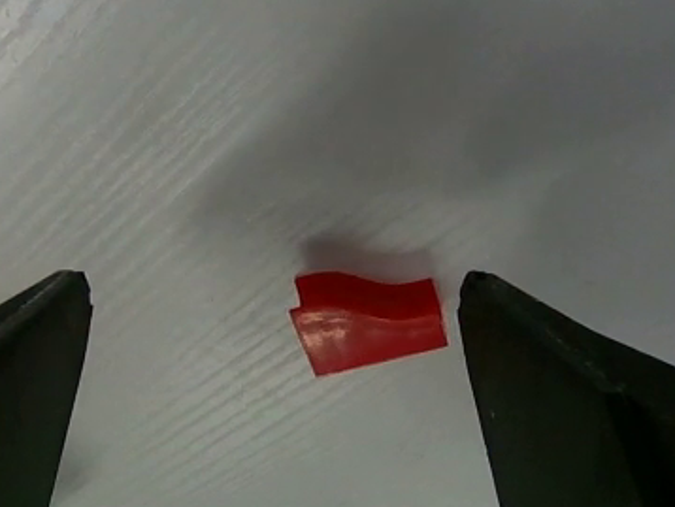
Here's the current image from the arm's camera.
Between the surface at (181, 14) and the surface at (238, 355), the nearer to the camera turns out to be the surface at (181, 14).
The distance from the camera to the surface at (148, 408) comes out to 20 centimeters.
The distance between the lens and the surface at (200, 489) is 21 centimeters.
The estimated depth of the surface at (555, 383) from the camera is 10 centimeters.
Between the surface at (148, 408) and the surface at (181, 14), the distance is 11 centimeters.
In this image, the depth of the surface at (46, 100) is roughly 16 centimeters.
